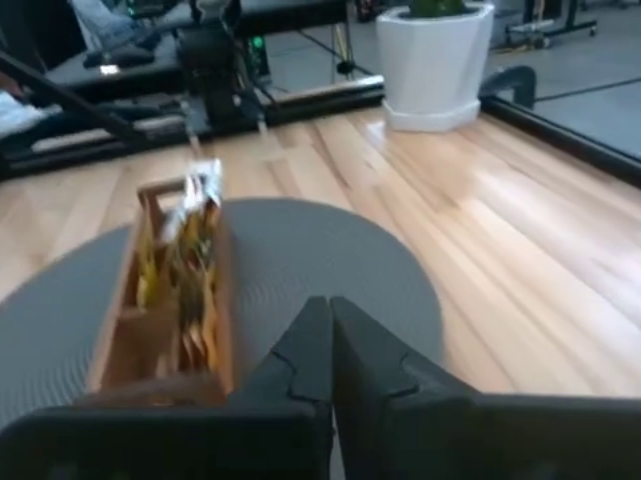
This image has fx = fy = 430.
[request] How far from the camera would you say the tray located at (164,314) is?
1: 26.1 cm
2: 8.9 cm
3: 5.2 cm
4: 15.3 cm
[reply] 1
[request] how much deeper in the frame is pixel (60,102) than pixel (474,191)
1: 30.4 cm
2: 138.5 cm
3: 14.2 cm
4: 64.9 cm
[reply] 3
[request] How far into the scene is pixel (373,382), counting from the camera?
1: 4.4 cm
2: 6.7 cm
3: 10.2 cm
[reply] 2
